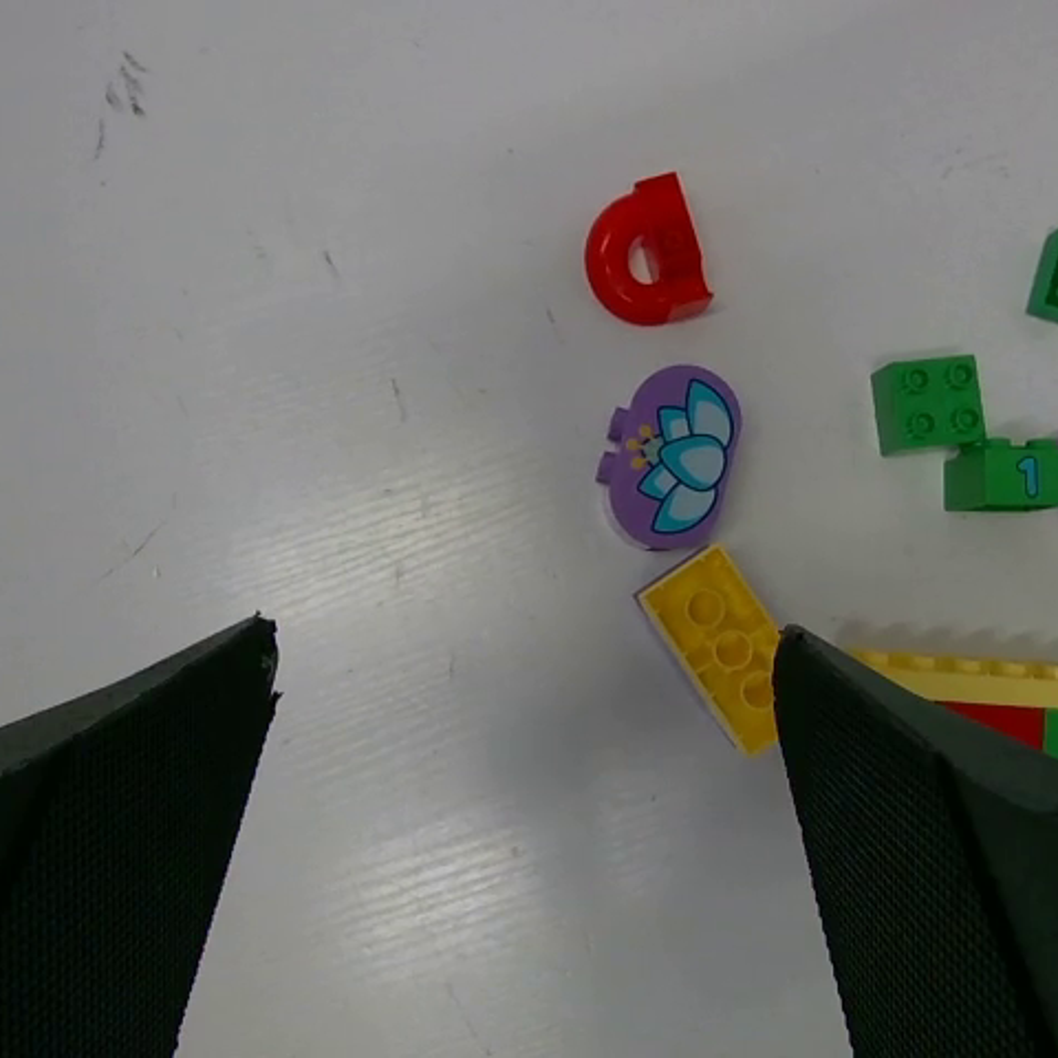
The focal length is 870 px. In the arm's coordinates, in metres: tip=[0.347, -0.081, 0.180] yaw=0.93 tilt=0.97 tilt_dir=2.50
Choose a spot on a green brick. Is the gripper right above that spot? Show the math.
Green brick: at (926, 397)
Spot straight below the gripper: (542, 622)
Error right in the picture ≈ 0.137 m
Error up in the picture ≈ 0.080 m
Picture right, in the arm's axes = (cos(yaw), sin(yaw)) = (cos(0.93), sin(0.93)) = (0.598, 0.802)
Picture up, in the arm's axes = (-sin(yaw), cos(yaw)) = (-0.802, 0.598)
Move = error right × picture right + error up × picture up = 0.137 × (0.598, 0.802) + 0.080 × (-0.802, 0.598) = (0.018, 0.158) m
Goal = tip + move = (0.347, -0.081) + (0.018, 0.158) = (0.365, 0.077) m
Distance to move = √(0.018² + 0.158²) = 0.159 m
Lined up (within 0.02 m)? 0.159 ≥ 0.02, so no
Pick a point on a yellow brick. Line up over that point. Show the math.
Yellow brick: at (702, 607)
Spot straight below the gripper: (542, 622)
Error right in the picture ≈ 0.052 m
Error up in the picture ≈ 0.005 m
Picture right, in the arm's axes = (cos(yaw), sin(yaw)) = (cos(0.93), sin(0.93)) = (0.598, 0.802)
Picture up, in the arm's axes = (-sin(yaw), cos(yaw)) = (-0.802, 0.598)
Move = error right × picture right + error up × picture up = 0.052 × (0.598, 0.802) + 0.005 × (-0.802, 0.598) = (0.027, 0.045) m
Goal = tip + move = (0.347, -0.081) + (0.027, 0.045) = (0.374, -0.036) m
Distance to move = √(0.027² + 0.045²) = 0.052 m
Lined up already (within 0.02 m)? 0.052 ≥ 0.02, so no
